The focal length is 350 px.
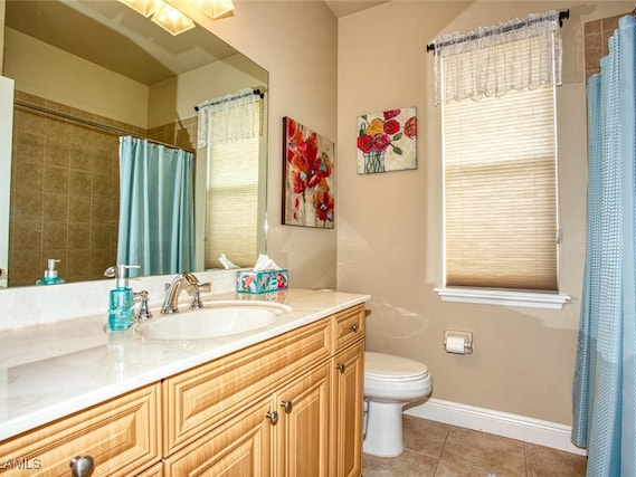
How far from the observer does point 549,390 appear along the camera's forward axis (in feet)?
6.35

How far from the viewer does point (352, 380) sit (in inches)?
57.4

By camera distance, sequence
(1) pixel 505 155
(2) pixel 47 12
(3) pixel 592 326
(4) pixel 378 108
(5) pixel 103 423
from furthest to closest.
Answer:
(4) pixel 378 108 > (1) pixel 505 155 > (3) pixel 592 326 > (2) pixel 47 12 > (5) pixel 103 423

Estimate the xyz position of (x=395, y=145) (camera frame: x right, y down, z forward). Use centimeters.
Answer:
(52, -63, 233)

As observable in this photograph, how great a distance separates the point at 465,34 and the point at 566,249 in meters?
1.40

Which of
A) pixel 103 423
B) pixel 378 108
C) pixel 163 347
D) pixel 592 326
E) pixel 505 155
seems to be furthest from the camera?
pixel 378 108

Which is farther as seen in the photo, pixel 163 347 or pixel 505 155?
pixel 505 155

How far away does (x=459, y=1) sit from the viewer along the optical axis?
84.7 inches

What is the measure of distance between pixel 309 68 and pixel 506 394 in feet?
7.67

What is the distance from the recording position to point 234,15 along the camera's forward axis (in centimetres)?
163

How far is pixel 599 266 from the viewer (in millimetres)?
1435

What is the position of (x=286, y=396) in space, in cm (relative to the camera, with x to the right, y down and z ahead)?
(-9, 47, 103)

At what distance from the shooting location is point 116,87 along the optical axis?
1.15 metres

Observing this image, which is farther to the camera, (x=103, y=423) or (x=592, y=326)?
(x=592, y=326)

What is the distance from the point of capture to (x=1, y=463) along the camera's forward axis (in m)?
0.46

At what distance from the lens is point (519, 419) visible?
6.54ft

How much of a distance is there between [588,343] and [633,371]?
0.55 m

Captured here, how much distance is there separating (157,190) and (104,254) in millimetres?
307

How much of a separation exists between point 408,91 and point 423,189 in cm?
68

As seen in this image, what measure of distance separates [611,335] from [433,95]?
165cm

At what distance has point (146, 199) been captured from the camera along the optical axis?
49.5 inches

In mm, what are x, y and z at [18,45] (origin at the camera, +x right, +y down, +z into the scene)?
(-808, -522, 940)

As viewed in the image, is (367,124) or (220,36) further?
(367,124)
